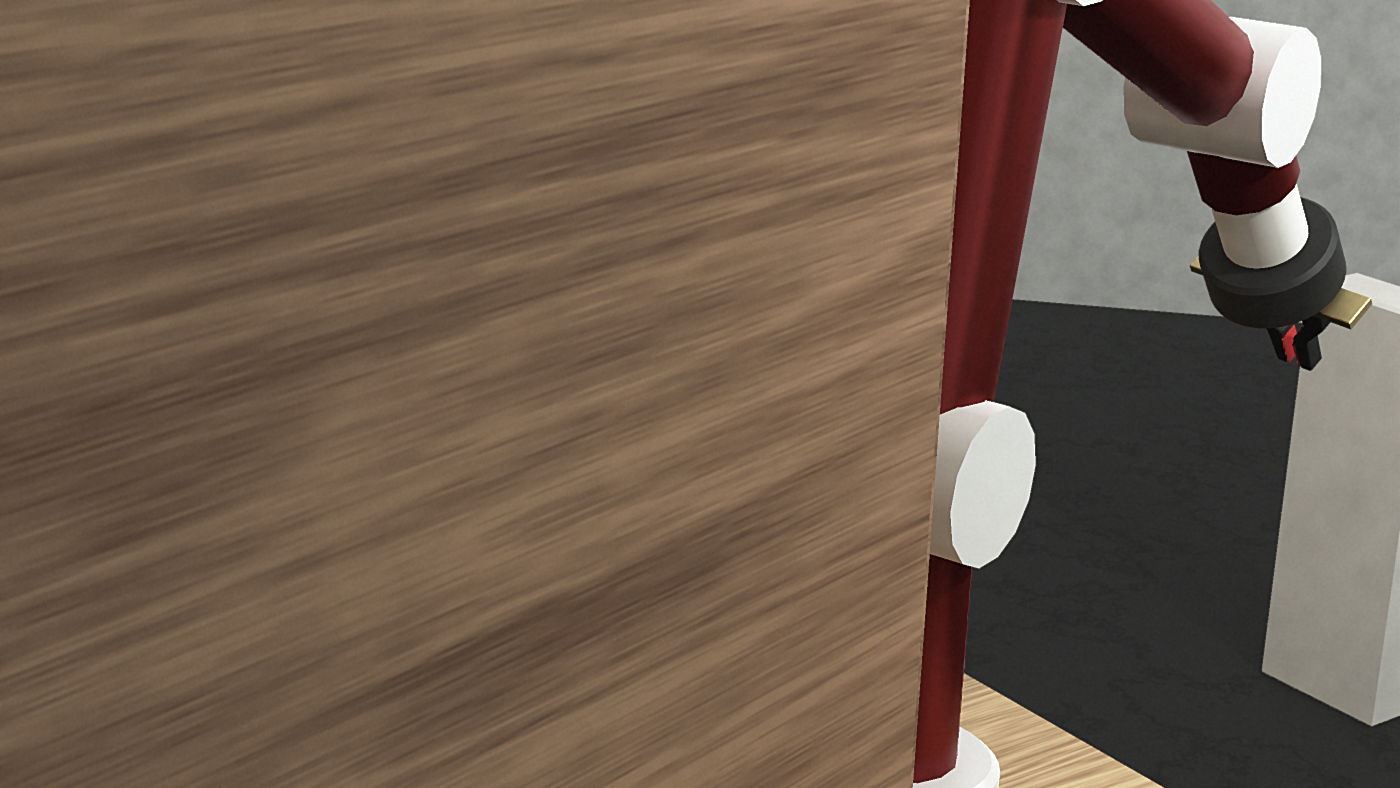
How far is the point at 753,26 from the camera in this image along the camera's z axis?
75.3 cm

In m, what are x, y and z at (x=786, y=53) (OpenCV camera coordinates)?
(0.028, -0.111, 0.770)

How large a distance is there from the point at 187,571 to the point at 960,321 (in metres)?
0.489

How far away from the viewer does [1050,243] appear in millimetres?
4124

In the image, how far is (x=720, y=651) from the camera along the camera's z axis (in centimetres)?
82.2

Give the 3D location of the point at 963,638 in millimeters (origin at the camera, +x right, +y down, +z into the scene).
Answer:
(121, 112, 1084)

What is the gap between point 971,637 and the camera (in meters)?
2.842

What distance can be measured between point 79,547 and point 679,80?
0.246m

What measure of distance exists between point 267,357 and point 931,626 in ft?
1.671

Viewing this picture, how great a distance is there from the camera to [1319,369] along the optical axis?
8.610ft

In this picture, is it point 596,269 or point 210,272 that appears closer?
point 210,272

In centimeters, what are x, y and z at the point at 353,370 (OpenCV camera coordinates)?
(-9.5, -0.6, 64.7)

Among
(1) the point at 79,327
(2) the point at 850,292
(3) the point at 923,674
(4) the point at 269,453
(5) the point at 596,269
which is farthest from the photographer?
(3) the point at 923,674

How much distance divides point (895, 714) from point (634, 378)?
246mm

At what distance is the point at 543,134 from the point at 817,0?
0.135 metres

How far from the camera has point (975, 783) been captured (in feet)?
3.590

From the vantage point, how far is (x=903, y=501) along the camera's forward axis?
89.6 cm

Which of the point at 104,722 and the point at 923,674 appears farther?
the point at 923,674

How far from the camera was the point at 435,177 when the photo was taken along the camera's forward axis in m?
0.655

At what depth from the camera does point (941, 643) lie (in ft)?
3.519

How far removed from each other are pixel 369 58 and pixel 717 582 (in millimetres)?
259

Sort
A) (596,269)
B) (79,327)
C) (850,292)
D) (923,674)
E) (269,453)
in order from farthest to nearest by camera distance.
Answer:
(923,674)
(850,292)
(596,269)
(269,453)
(79,327)

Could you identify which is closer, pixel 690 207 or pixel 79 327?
pixel 79 327
